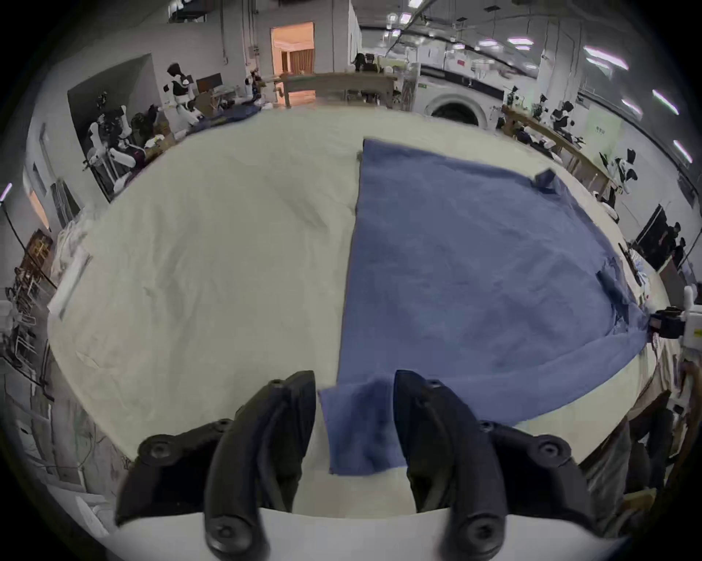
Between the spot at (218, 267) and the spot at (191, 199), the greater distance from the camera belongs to the spot at (191, 199).
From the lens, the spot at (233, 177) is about 0.284m away.
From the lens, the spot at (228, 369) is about 0.138m away.
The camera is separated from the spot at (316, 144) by 0.359m.
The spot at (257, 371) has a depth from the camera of 0.139m.
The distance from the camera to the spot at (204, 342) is 0.148m.
